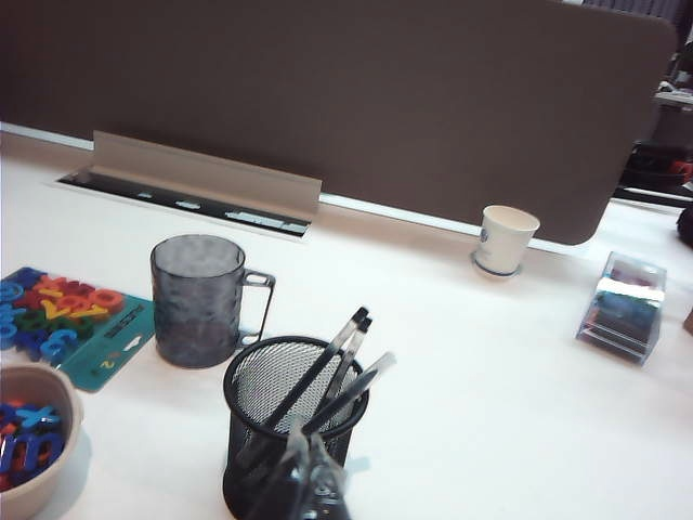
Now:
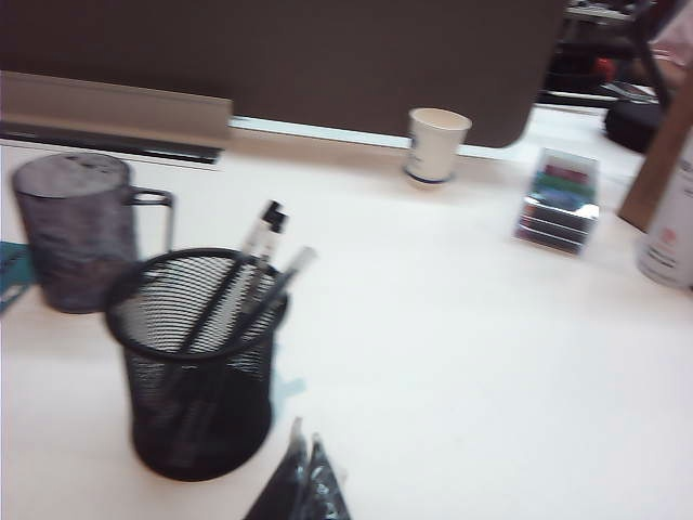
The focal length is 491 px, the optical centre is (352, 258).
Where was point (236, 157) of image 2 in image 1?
[322, 231]
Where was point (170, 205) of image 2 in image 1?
[272, 286]
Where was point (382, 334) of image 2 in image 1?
[442, 423]
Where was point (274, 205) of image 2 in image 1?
[362, 310]
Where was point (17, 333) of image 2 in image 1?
[136, 380]
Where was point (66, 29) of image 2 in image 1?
[193, 109]
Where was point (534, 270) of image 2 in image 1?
[593, 376]
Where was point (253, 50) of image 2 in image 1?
[348, 140]
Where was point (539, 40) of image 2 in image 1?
[615, 152]
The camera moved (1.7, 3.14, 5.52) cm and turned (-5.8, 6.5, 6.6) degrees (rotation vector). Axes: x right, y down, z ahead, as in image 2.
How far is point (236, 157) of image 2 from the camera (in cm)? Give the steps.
Same point in image 1: (322, 231)
Lens distortion: small
Without the rotation = (322, 231) rotated by (5.8, -6.5, -6.6) degrees = (259, 187)
Shift in y = 187 - 157 = 30 px
Pixels from centre = 187 - 258 = -71 px
Depth = (focal length * move down - pixels from centre * move ahead) / shift = (491 * 3.14 - (-71) * 5.52) / 30 = (1541.74 - (-391.92)) / 30 = 1933.66 / 30 = 64.5 cm
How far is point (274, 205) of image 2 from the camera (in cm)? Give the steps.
Same point in image 1: (362, 310)
Lens distortion: small
Without the rotation = (362, 310) rotated by (5.8, -6.5, -6.6) degrees = (309, 262)
Shift in y = 262 - 205 = 57 px
Pixels from centre = 262 - 258 = 4 px
Depth = (focal length * move down - pixels from centre * move ahead) / shift = (491 * 3.14 - 4 * 5.52) / 57 = (1541.74 - 22.08) / 57 = 1519.66 / 57 = 26.7 cm
